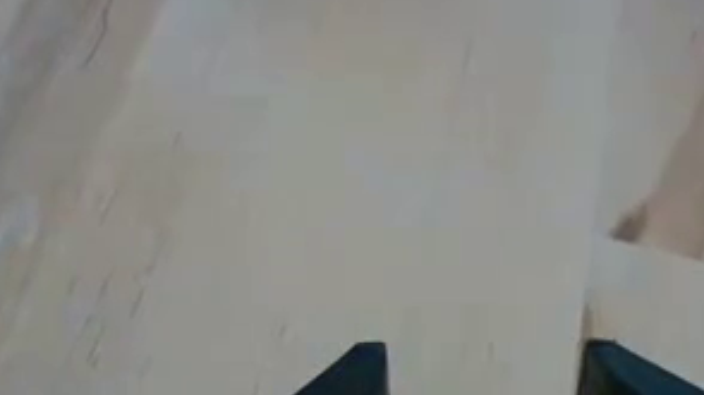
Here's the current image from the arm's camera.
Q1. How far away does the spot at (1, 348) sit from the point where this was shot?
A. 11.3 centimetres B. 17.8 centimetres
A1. B. 17.8 centimetres

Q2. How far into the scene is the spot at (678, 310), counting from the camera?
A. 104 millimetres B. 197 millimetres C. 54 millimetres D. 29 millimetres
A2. B. 197 millimetres

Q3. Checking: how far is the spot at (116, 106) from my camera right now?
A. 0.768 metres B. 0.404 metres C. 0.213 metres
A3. C. 0.213 metres

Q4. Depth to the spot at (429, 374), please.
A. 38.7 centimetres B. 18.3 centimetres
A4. B. 18.3 centimetres

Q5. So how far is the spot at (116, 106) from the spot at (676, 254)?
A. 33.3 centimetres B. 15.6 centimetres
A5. B. 15.6 centimetres

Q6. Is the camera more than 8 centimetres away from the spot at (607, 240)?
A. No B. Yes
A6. B. Yes

